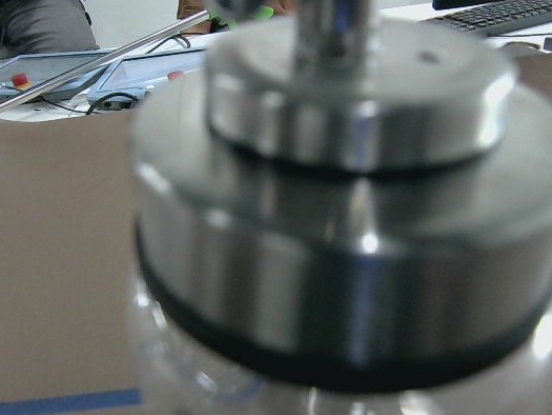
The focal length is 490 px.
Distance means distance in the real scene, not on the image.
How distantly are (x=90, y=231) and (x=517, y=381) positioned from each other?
309 millimetres

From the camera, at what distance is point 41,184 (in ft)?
1.490

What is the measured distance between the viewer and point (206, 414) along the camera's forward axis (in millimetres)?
225

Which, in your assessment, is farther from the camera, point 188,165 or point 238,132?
point 238,132

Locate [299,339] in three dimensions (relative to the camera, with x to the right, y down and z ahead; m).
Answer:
(0.011, 0.063, 0.232)

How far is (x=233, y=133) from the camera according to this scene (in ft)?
0.995

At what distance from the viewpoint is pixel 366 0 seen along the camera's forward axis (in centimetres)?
28.4

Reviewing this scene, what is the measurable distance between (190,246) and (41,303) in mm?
145

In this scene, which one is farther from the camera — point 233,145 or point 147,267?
point 233,145

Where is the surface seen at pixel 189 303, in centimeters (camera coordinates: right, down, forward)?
(-4.5, 5.0, 25.2)

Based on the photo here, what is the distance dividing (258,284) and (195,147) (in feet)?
0.333

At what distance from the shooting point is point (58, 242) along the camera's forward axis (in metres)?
0.376

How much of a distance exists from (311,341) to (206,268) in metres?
0.062

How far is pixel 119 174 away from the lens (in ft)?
1.496

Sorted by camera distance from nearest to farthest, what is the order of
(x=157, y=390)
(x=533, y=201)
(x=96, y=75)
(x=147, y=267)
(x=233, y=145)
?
1. (x=157, y=390)
2. (x=147, y=267)
3. (x=233, y=145)
4. (x=533, y=201)
5. (x=96, y=75)

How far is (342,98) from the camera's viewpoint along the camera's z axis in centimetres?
30.3

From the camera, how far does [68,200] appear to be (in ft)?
1.397

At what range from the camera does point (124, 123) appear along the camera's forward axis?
554 mm

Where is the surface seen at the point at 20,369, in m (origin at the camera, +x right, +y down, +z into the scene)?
(-0.148, 0.094, 0.278)

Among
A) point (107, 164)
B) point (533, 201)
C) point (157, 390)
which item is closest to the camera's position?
point (157, 390)

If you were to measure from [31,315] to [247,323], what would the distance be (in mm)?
164

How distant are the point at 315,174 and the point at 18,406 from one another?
8.14 inches

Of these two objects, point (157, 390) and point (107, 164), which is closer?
point (157, 390)
